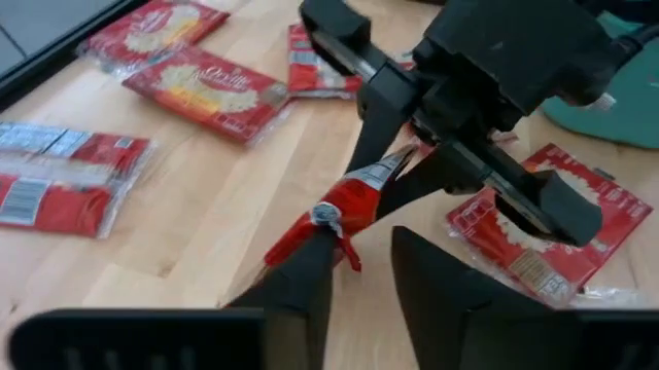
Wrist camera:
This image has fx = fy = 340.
finger alignment to the red popcorn bag at pixel x=230, y=98:
Left by 0.118 m / up by 0.025 m.
the barcode label at pixel x=19, y=209 L-R distance from jaws:
Left by 0.254 m.
fingertip plane to the red popcorn bag at pixel x=230, y=98:
0.263 m.
the barcode label at pixel x=19, y=209 depth along approach from the jaw tips:
0.139 m.
